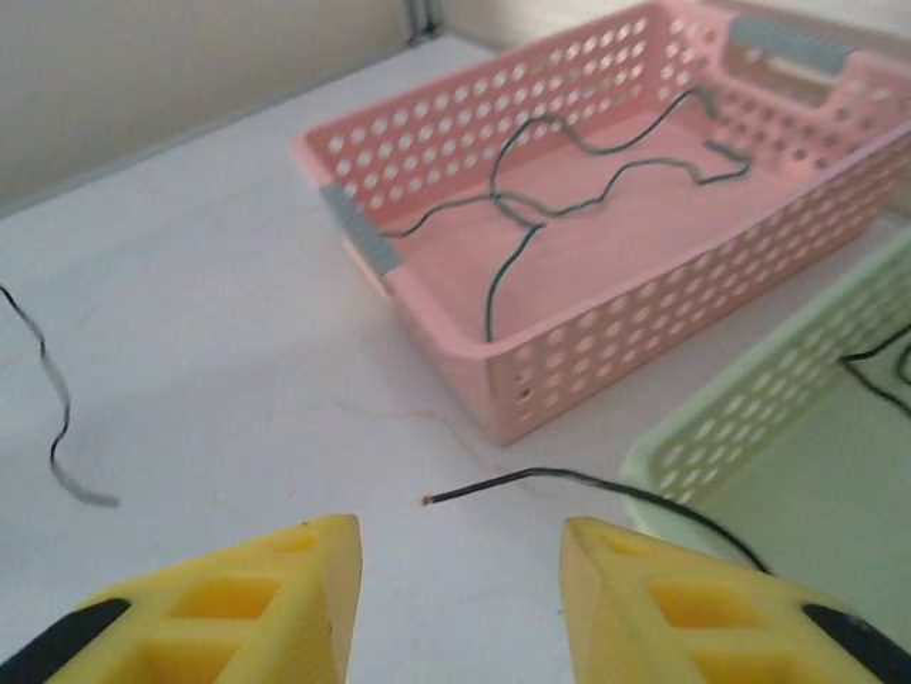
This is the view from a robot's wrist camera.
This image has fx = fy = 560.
Robot self-check: advance 8 centimetres in gripper direction; still short of the pale green perforated plastic basket at column 786, row 452? Reply YES or NO.
YES
Robot self-check: advance 8 centimetres in gripper direction; still short of the pink basket at column 773, row 220? Reply YES or NO.
YES
To line the hand up with the pink basket at column 773, row 220, how far left or right, and how far up or down? Say it as you would aloud.
Fourteen centimetres right; one centimetre up
how much to nudge the hand left or right for the pale green perforated plastic basket at column 786, row 452
Say it as you would aloud.
Fourteen centimetres right
